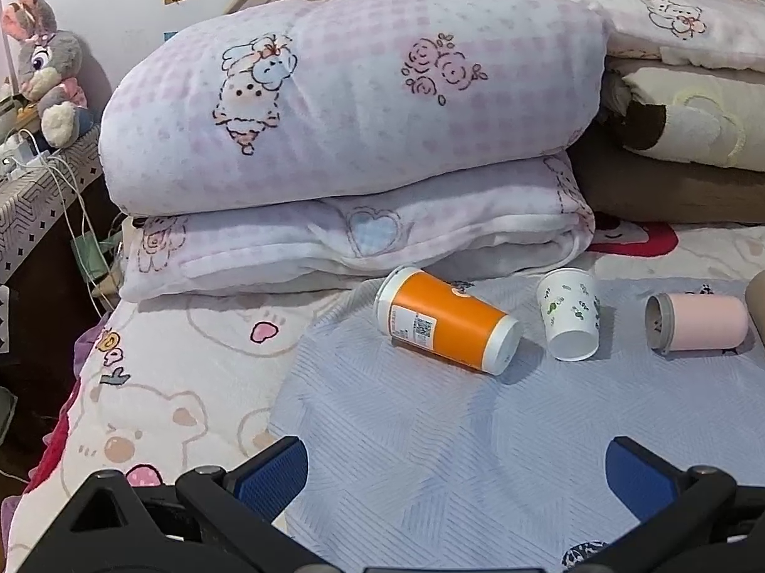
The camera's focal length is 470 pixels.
Operator: With respect to the image's vertical axis, is the orange paper cup displaced down or up from the pale blue cloth at [437, 464]?
Robot: up
Operator: Is the width of the orange paper cup too great for fingers that open to 3 cm?
Robot: yes
